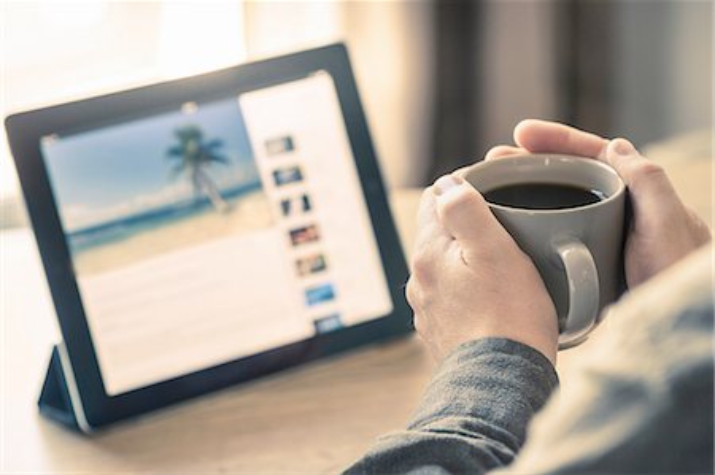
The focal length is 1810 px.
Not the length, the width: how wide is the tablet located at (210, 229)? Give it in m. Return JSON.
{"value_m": 0.215}

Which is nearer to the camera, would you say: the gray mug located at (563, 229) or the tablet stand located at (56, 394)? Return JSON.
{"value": "gray mug"}

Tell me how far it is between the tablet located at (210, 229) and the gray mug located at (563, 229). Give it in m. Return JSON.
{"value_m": 0.267}

